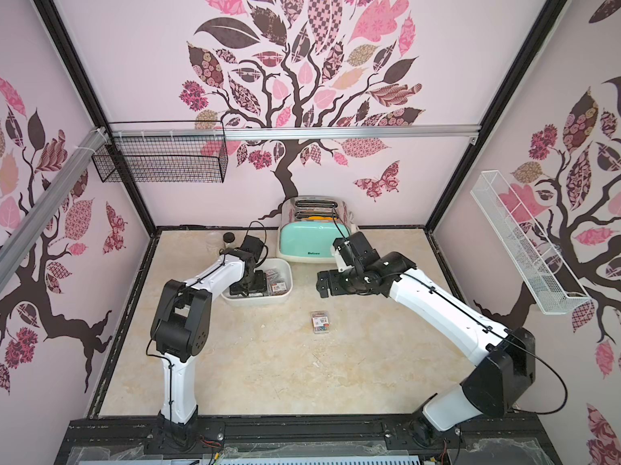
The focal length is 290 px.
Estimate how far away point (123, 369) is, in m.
0.869
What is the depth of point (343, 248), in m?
0.650
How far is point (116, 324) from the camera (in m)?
1.012
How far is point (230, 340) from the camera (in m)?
0.928
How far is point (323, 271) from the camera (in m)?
0.742
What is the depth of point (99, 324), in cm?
92.1
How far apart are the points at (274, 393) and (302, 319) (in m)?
0.246
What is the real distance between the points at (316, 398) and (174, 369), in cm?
43.3
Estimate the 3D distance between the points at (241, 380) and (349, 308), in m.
0.422
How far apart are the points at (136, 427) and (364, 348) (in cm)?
68.0
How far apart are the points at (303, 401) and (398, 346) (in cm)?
34.3
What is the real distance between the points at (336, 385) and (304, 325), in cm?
20.2
